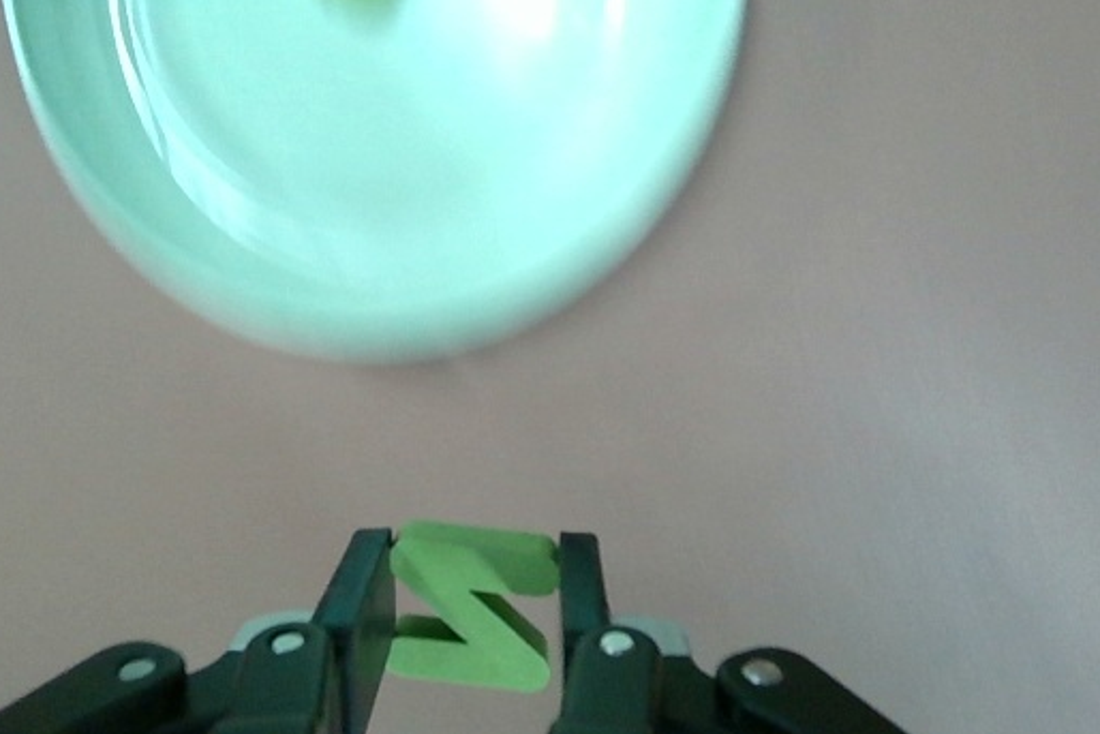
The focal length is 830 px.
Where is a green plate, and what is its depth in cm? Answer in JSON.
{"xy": [377, 41], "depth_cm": 23.2}
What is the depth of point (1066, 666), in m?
0.24
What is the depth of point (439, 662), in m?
0.16
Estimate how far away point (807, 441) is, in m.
0.24
